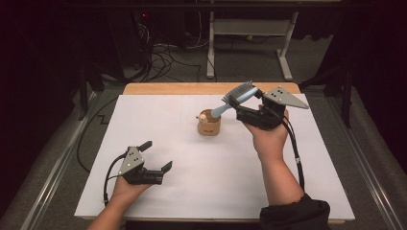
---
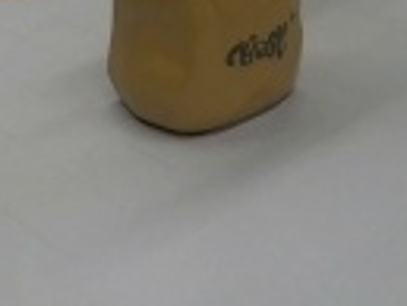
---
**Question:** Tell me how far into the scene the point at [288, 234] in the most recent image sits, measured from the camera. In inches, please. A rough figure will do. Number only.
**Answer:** 9

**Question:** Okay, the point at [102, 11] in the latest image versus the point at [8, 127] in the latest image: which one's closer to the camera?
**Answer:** point at [8, 127] in the latest image

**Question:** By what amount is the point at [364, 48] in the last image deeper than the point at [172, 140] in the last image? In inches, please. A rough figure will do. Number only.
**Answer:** 3

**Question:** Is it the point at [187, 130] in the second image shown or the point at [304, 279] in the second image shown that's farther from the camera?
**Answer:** point at [187, 130] in the second image shown

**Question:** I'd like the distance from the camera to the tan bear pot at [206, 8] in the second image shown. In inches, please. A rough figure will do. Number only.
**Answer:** 10

